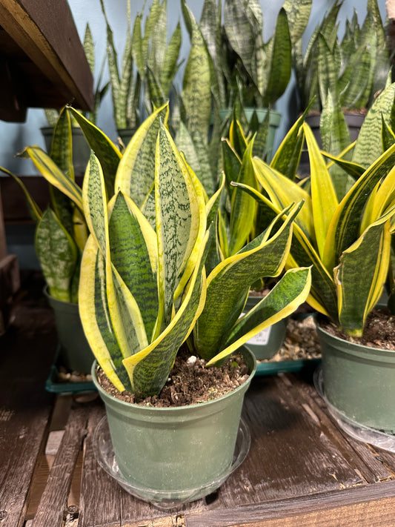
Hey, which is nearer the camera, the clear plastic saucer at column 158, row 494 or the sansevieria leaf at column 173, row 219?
The sansevieria leaf.
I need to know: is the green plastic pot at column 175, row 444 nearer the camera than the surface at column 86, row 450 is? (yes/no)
Yes.
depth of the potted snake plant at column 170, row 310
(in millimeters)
429 mm.
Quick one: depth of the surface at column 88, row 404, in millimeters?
624 mm.
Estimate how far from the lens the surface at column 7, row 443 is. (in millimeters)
542 mm.
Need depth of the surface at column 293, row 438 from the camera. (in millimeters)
561 mm.
